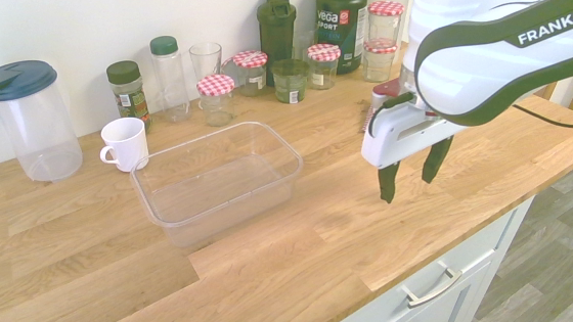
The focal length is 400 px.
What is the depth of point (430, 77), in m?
0.38
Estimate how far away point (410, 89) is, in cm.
51.2
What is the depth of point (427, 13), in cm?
45.5
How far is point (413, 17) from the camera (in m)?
0.48
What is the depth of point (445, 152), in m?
0.62
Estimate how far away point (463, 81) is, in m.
0.36
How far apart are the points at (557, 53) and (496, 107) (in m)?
0.06
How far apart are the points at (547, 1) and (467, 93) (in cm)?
8.9
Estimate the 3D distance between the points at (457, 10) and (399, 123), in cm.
14.4
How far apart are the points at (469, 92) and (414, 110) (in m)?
0.16
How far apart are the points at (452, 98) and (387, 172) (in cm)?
22.8
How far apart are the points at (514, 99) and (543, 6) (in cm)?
7.7
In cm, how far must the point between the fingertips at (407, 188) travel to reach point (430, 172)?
4.4
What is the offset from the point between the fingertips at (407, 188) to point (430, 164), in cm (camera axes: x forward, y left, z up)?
-0.5, -3.4, 3.9
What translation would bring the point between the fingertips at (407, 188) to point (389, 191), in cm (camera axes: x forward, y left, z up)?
-3.9, 4.3, 0.0
